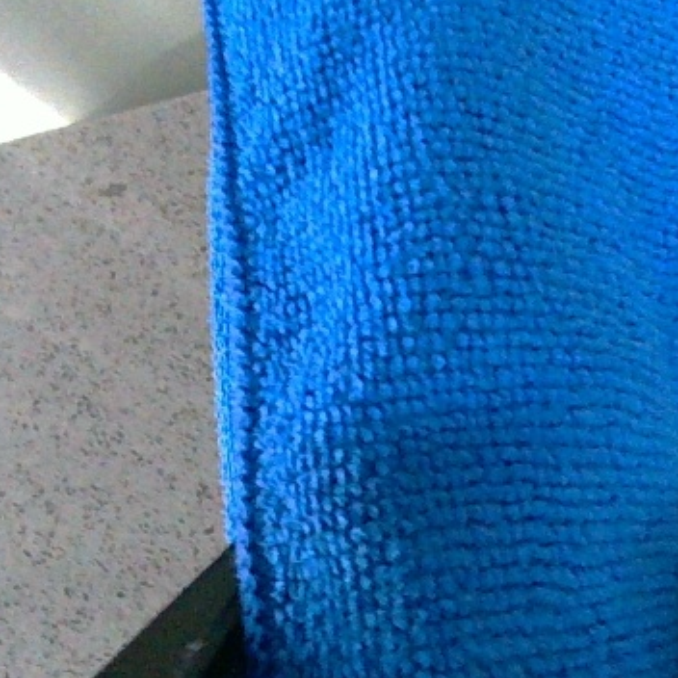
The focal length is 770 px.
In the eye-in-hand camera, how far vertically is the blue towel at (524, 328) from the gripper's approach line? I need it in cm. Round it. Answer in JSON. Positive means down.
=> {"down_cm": -4}
